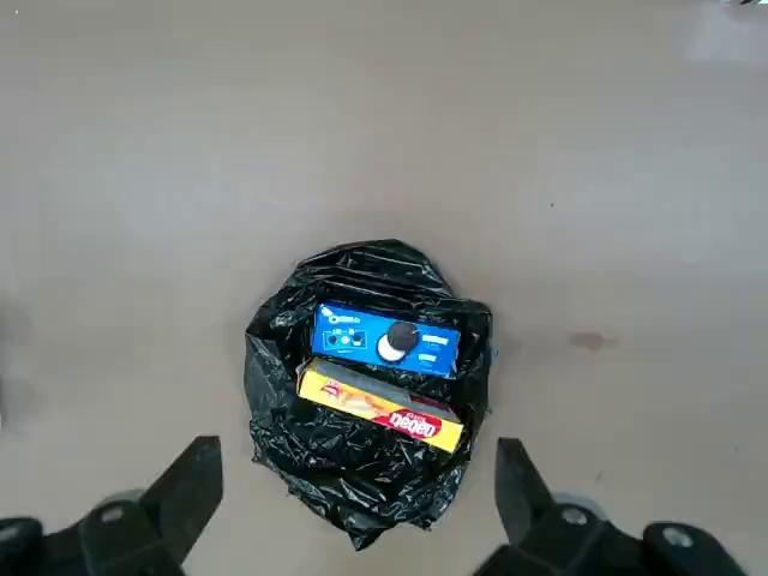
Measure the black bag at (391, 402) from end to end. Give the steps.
Real span ~ 33.2 cm
Endpoints: (270, 298), (466, 466)
Apparent span = sqrt((466 - 270)**2 + (466 - 298)**2) = 258 px
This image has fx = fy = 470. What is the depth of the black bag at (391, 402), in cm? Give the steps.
Depth = focal length * real span / apparent span = 470 * 33.2 / 258 = 60.5 cm
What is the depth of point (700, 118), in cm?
61.0
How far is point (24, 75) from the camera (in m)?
0.577
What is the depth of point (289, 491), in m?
0.604
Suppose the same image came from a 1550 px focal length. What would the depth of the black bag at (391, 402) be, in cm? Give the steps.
Depth = focal length * real span / apparent span = 1550 * 33.2 / 258 = 199.5 cm
